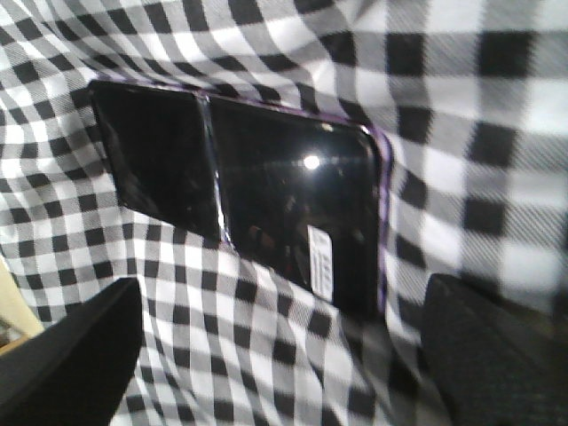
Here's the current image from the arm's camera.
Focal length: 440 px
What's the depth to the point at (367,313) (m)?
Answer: 0.164 metres
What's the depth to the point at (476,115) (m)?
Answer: 0.107 metres
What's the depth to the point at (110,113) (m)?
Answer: 0.222 metres
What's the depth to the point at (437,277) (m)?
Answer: 0.115 metres
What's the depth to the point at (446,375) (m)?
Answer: 0.109 metres
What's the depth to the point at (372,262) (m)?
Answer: 0.153 metres
